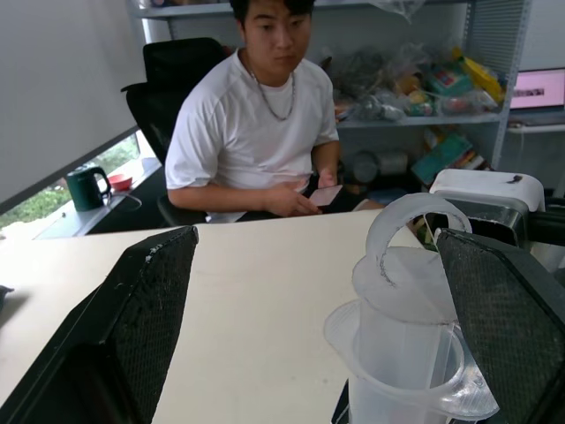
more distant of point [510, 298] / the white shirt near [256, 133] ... the white shirt near [256, 133]
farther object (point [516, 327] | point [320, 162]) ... point [320, 162]
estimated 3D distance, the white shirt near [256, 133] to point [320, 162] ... 0.27 m
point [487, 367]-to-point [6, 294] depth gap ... 0.44 m
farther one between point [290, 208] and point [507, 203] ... point [290, 208]
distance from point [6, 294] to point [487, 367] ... 0.64 m
